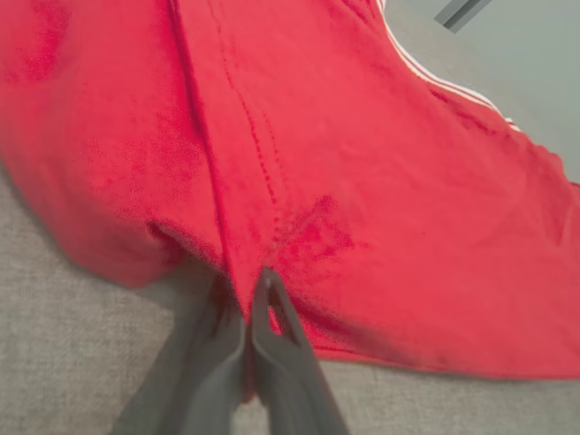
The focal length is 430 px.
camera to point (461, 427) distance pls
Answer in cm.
Depth: 15.3 cm.
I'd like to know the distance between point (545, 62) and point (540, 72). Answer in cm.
Around 2.7 cm, point to point.
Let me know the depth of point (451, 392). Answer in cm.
The depth is 15.9 cm.
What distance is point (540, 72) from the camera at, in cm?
I'd say 94.8 cm.
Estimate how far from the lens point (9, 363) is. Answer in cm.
That's 7.8 cm.
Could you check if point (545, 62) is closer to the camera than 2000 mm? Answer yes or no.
Yes.
